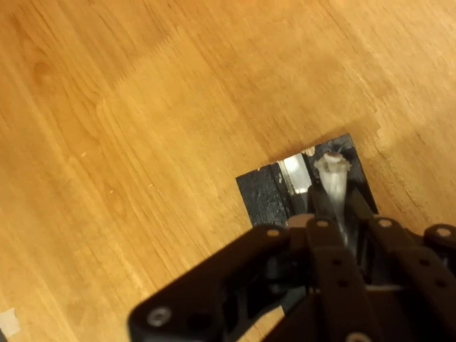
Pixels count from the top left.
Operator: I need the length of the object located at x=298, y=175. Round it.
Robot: 2cm.
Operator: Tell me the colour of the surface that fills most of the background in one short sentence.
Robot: The surface is a light yellowish brown.
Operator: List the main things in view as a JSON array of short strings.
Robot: ["wooden surface", "black gripper with screws", "black square-edged object with a silvery strip", "whitish ragged-tipped piece", "pale scrap at the lower-left edge"]
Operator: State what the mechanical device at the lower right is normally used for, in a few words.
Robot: gripping and holding objects
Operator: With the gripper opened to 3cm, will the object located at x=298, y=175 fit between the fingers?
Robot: Yes.
